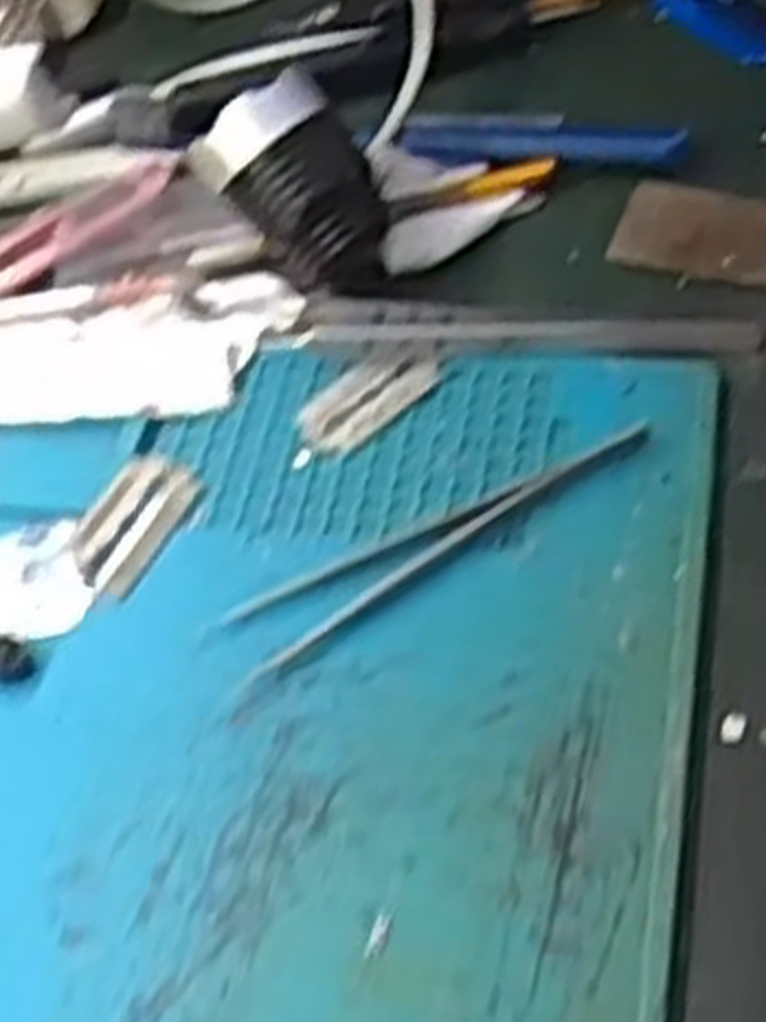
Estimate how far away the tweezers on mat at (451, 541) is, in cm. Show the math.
Edges: (244, 687), (649, 425)
Physical size: about 12.8 cm
Apparent size = sqrt((649 - 244)^2 + (687 - 425)^2) = 482 px
Focal length: about 1630 px
Distance from the camera = focal length * physical size / apparent size = 1630 * 12.8 / 482 = 43.3 cm
